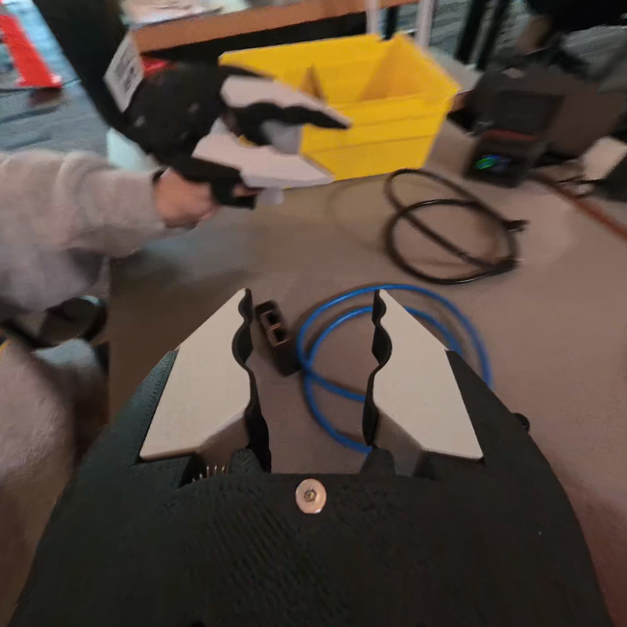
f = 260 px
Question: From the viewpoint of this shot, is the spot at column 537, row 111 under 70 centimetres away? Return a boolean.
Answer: True

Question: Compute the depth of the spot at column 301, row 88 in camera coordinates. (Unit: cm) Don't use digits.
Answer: Forty-four centimetres

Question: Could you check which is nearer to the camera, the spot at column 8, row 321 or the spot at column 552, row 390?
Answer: The spot at column 552, row 390

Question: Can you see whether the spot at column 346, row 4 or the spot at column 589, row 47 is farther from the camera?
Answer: The spot at column 589, row 47

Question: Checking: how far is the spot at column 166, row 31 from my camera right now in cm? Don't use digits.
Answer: Forty-nine centimetres

